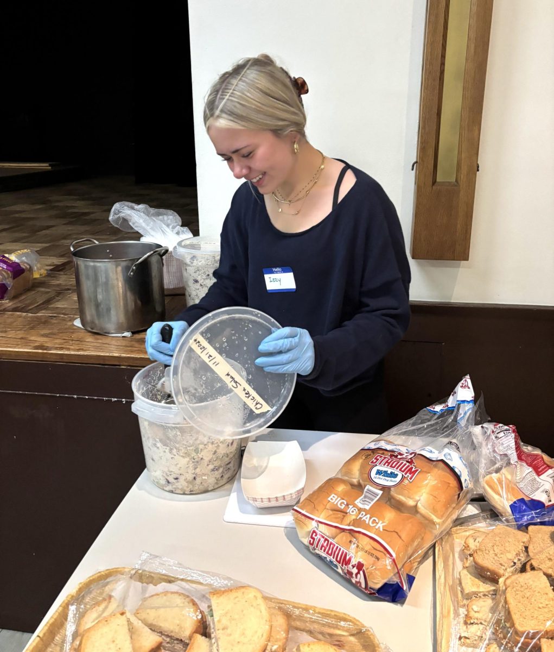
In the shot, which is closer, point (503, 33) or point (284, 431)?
point (284, 431)

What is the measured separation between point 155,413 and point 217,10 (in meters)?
1.29

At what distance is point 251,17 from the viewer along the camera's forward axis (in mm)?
1703

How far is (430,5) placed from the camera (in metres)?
1.54

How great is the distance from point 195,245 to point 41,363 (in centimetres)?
55

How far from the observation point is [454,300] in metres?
1.90

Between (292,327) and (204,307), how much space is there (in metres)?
0.43

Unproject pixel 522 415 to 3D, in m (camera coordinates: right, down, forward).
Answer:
(0.82, 0.30, 1.97)

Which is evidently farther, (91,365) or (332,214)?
(91,365)

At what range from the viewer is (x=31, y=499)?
5.59ft

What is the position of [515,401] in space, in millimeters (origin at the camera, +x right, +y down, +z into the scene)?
(786, 248, 1957)

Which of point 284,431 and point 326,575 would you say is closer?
point 326,575

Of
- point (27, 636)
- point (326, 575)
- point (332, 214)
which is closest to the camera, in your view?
point (326, 575)

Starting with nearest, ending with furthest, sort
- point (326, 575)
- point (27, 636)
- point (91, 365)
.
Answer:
point (326, 575), point (91, 365), point (27, 636)

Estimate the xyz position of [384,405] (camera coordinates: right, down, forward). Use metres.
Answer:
(0.26, 0.19, 1.45)

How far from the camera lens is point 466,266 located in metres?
1.86

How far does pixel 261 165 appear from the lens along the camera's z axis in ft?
3.72

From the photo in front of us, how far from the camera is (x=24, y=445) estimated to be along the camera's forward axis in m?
1.66

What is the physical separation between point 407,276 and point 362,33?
0.79m

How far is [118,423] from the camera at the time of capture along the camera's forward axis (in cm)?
159

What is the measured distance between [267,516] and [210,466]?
0.13 meters

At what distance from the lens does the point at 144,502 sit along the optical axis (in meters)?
1.02

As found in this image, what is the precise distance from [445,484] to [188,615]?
41cm
